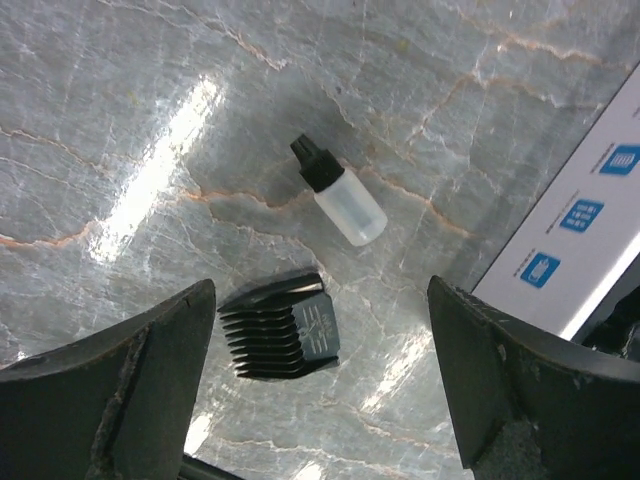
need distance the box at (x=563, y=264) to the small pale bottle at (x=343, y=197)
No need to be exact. about 0.10 m
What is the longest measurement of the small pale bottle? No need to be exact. about 0.06 m
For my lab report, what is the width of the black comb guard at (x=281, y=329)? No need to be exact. about 0.05 m
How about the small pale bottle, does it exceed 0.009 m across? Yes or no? yes
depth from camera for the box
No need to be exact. about 0.17 m
